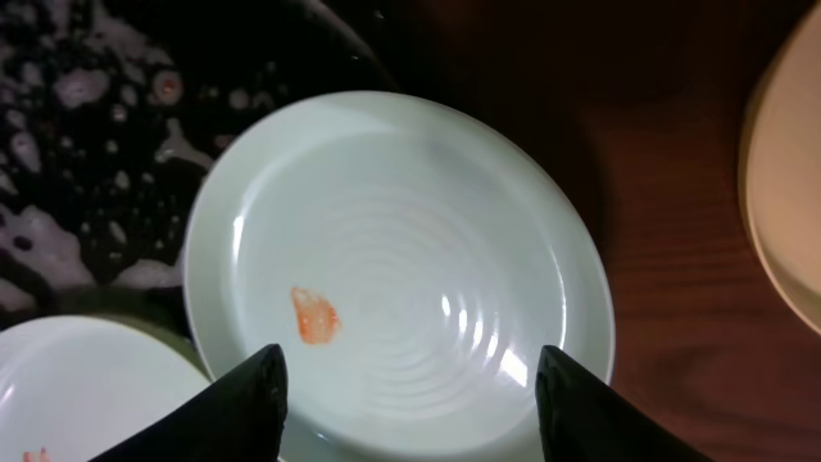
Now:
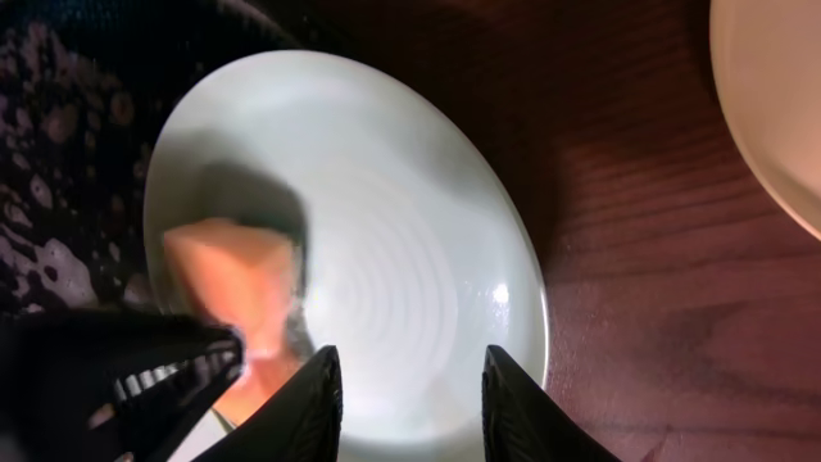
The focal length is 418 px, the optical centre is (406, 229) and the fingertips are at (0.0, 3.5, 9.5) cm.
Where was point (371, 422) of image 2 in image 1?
[388, 432]
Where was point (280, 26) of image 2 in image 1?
[369, 48]
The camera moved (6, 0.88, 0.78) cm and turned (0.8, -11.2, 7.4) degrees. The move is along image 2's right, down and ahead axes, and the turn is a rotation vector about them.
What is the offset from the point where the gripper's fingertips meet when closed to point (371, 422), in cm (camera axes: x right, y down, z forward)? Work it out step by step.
Same point in image 1: (388, 432)
Lens distortion: small
Without the rotation = (388, 432) rotated by (-0.8, 11.2, -7.4) degrees = (498, 438)
Parallax in x = 498 - 371 = 127 px
Pixels from centre = 498 - 406 = 92 px
Depth = (focal length * move right - pixels from centre * move ahead) / parallax = (418 * 6 - 92 * 0.78) / 127 = (2508 - 71.76) / 127 = 2436.24 / 127 = 19.2 cm
Right of the camera = (x - centre x) * depth / focal length = (371 - 406) * 19.2 / 418 = -1.6 cm
Down from the camera = (y - centre y) * depth / focal length = (422 - 229) * 19.2 / 418 = 8.9 cm
Offset = (right, down, depth) - fingertips = (-1.6, 8.9, 19.2) - (0.0, 3.5, 9.5) = (-1.6, 5.4, 9.7) cm
Between the fingers? no
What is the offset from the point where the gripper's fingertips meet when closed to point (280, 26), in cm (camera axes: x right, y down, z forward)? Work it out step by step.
Same point in image 1: (369, 48)
Lens distortion: small
Without the rotation = (369, 48) rotated by (-0.8, 11.2, -7.4) degrees = (428, 56)
Parallax in x = 428 - 280 = 148 px
Pixels from centre = 428 - 406 = 22 px
Depth = (focal length * move right - pixels from centre * move ahead) / parallax = (418 * 6 - 22 * 0.78) / 148 = (2508 - 17.16) / 148 = 2490.84 / 148 = 16.8 cm
Right of the camera = (x - centre x) * depth / focal length = (280 - 406) * 16.8 / 418 = -5.1 cm
Down from the camera = (y - centre y) * depth / focal length = (26 - 229) * 16.8 / 418 = -8.2 cm
Offset = (right, down, depth) - fingertips = (-5.1, -8.2, 16.8) - (0.0, 3.5, 9.5) = (-5.1, -11.7, 7.3) cm
Between the fingers? no
